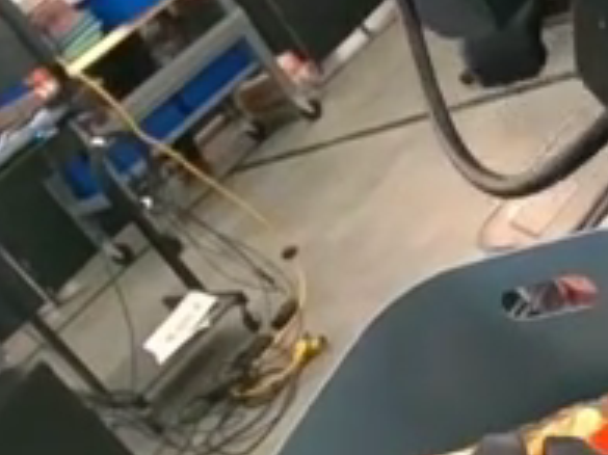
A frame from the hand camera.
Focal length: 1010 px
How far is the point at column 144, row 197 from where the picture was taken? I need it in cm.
roughly 398.7 centimetres

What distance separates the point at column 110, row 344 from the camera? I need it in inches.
roughly 156.4 inches

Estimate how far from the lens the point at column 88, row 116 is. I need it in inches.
roughly 133.0 inches

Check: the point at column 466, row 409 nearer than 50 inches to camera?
yes

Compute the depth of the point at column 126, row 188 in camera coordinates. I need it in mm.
roughly 3701 millimetres

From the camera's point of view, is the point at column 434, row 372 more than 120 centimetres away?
no

